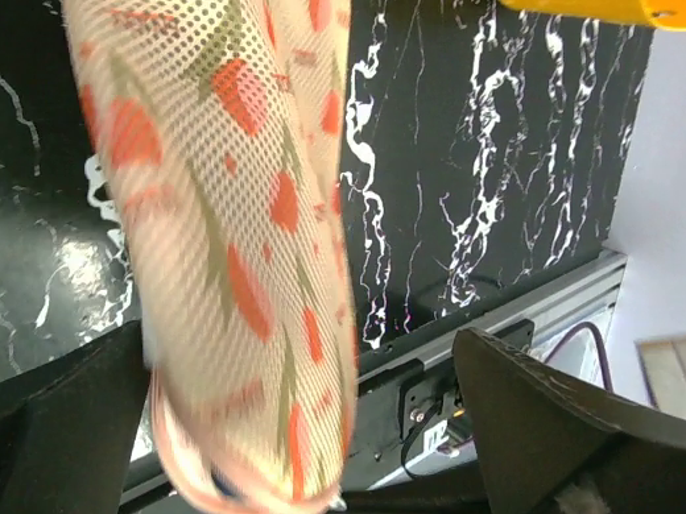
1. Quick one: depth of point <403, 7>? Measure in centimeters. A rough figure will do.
34
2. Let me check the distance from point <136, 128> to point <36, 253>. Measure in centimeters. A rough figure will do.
17
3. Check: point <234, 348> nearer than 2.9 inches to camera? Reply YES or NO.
NO
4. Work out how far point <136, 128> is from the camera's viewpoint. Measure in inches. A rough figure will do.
5
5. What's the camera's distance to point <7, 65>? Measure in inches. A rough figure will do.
9
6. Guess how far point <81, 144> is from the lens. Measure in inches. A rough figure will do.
10
